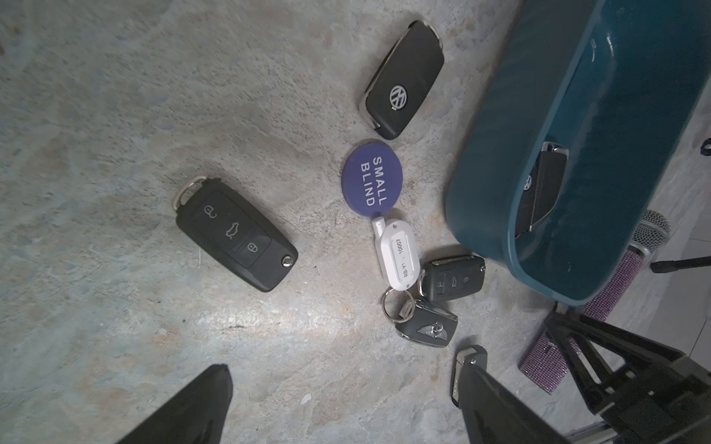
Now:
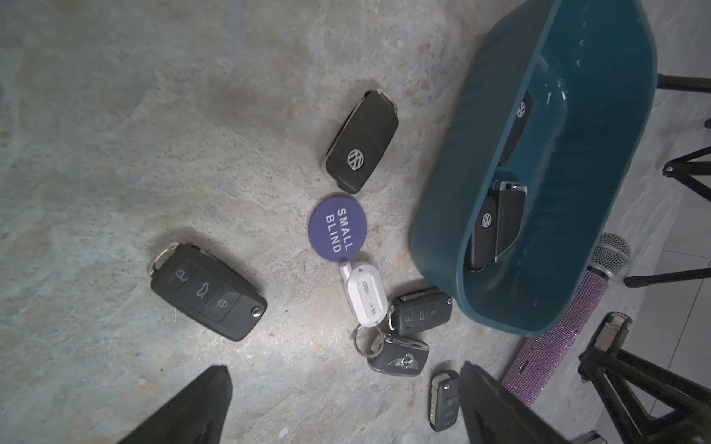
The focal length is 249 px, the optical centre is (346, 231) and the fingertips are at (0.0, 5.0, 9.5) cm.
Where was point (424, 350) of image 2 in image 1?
[453, 320]
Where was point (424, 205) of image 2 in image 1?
[462, 162]
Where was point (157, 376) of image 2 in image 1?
[179, 327]
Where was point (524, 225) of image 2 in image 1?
[562, 192]
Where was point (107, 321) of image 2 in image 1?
[127, 261]
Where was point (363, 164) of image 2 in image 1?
[406, 104]
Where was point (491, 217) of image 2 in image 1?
[532, 180]
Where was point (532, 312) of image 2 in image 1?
[571, 282]
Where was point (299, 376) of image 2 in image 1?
[324, 339]
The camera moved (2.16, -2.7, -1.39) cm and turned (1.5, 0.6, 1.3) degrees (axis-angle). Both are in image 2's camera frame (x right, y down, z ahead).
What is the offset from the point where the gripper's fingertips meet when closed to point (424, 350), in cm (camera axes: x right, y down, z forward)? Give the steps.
Same point in image 1: (453, 320)
Lens distortion: small
Without the rotation = (453, 320) rotated by (-1.5, -0.6, -1.3) degrees = (453, 325)
Shift in x = 453 − 424 = 29 px
Pixels from centre = 453 − 346 = 107 px
Depth = (focal length × move right − pixels from centre × move ahead) ÷ shift = (249 × 2.16 − 107 × (-1.39)) ÷ 29 = (537.84 − (-148.73)) ÷ 29 = 686.57 ÷ 29 = 23.7 cm
Right of the camera ≈ 7.5 cm
Down from the camera ≈ 10.5 cm
Offset = (right, down, depth) − fingertips = (7.5, 10.5, 23.7) − (0.0, 5.0, 9.5) = (7.5, 5.5, 14.2) cm
Would closing now pinch that exact spot? no
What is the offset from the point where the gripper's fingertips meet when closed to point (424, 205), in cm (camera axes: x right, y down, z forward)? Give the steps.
Same point in image 1: (462, 162)
Lens distortion: small
Without the rotation = (462, 162) rotated by (-1.5, -0.6, -1.3) degrees = (457, 167)
Shift in y = 167 − 205 = -38 px
Pixels from centre = 167 − 231 = -64 px
Depth = (focal length × move down − pixels from centre × move ahead) ÷ shift = (249 × (-2.7) − (-64) × (-1.39)) ÷ (-38) = (-672.3 − 88.96) ÷ (-38) = -761.26 ÷ (-38) = 20.0 cm
Right of the camera = (x − centre x) × depth ÷ focal length = (424 − 346) × 20.0 ÷ 249 = 6.3 cm
Down from the camera = (y − centre y) × depth ÷ focal length = (205 − 231) × 20.0 ÷ 249 = -2.1 cm
Offset = (right, down, depth) − fingertips = (6.3, -2.1, 20.0) − (0.0, 5.0, 9.5) = (6.3, -7.1, 10.5) cm
Would closing now pinch that exact spot? no
